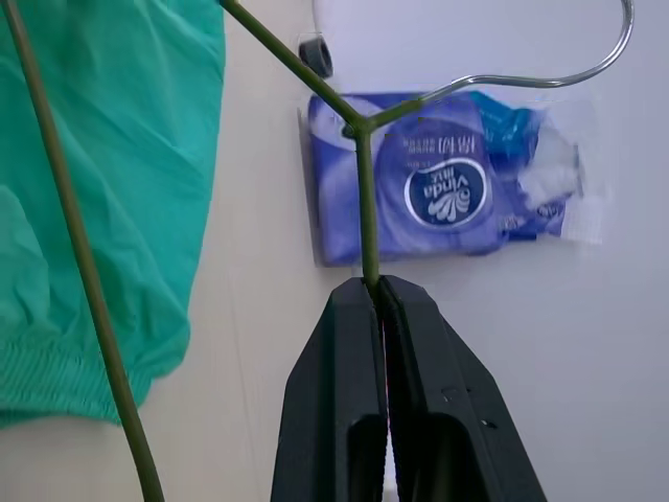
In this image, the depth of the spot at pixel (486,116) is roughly 619 mm.
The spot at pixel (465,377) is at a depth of 66 mm.
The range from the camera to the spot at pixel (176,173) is 274 mm.
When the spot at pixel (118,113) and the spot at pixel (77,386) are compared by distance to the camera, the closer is the spot at pixel (77,386).
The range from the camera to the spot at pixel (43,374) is 162 mm.
